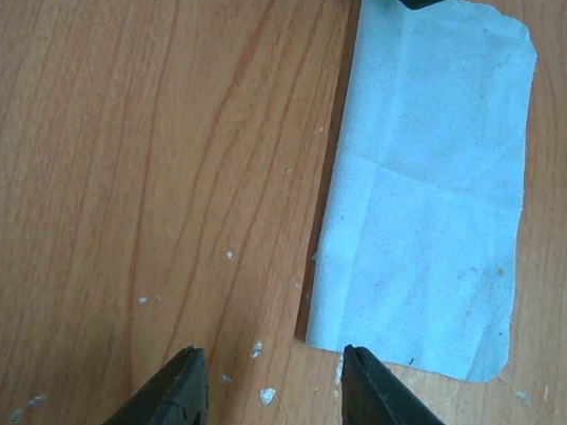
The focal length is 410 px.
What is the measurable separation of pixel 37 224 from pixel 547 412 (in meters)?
0.173

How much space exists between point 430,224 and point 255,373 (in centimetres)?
7.5

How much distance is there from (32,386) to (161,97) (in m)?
0.093

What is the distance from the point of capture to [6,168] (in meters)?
0.118

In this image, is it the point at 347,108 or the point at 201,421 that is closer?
the point at 201,421

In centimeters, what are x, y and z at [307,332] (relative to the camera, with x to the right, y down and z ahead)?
(0.7, 3.7, 12.6)

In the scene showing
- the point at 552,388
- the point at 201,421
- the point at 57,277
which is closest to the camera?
the point at 201,421

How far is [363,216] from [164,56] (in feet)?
0.274

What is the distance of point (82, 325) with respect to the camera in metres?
0.114

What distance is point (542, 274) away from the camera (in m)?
0.147

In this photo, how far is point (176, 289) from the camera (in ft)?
0.399

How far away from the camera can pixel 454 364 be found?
0.133 metres

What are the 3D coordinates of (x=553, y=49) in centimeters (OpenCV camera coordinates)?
(10.7, -6.4, 16.7)

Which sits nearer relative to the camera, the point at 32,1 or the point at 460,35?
the point at 32,1

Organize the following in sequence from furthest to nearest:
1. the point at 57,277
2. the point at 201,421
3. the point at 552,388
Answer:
the point at 552,388, the point at 57,277, the point at 201,421

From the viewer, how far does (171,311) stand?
120 mm

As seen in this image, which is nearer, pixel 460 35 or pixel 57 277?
pixel 57 277

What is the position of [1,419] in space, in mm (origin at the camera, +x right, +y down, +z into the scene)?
(-76, 56, 106)

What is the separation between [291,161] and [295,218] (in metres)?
0.019

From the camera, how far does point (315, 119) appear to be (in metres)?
0.141

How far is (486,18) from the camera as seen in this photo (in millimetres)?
162

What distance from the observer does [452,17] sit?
15.9 centimetres

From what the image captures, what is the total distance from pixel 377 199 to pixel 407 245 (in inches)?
0.72
